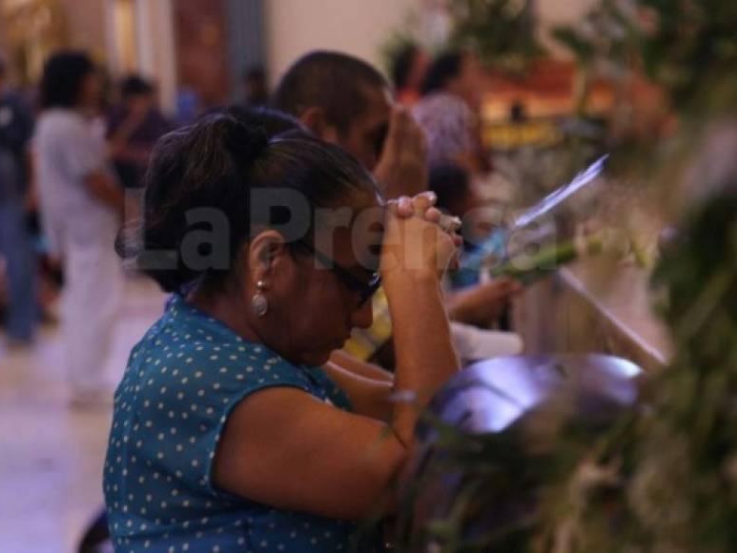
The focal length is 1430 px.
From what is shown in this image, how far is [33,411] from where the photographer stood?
6.80 m

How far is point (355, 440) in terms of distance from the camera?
1611mm

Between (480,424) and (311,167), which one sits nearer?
(480,424)

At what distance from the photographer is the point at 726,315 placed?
0.88 m

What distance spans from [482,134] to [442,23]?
1568 millimetres

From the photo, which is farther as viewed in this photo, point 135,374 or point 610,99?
point 135,374

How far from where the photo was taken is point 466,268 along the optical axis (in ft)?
10.0

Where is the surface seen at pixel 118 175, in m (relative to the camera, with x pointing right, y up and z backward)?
(-1.84, 0.74, -10.54)

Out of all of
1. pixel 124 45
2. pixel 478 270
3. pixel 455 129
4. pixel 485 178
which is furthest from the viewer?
pixel 124 45

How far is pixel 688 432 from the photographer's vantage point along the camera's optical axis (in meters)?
0.89

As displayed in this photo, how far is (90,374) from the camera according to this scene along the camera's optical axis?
6.90 metres

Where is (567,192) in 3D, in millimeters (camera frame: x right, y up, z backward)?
(233, 99, -1677)

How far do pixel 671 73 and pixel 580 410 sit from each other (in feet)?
0.91

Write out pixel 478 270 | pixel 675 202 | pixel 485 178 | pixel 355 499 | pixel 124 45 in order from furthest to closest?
pixel 124 45
pixel 485 178
pixel 478 270
pixel 355 499
pixel 675 202

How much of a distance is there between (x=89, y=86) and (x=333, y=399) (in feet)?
15.9

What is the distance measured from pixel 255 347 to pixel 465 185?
8.67 ft

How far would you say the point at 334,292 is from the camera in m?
1.77

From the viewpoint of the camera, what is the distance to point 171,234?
6.12 feet

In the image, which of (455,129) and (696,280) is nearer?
(696,280)

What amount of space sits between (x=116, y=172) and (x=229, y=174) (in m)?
9.05

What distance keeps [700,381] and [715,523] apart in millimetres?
88

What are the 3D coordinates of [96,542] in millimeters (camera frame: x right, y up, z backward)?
(-563, -550, -2962)

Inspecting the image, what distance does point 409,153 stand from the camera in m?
2.74
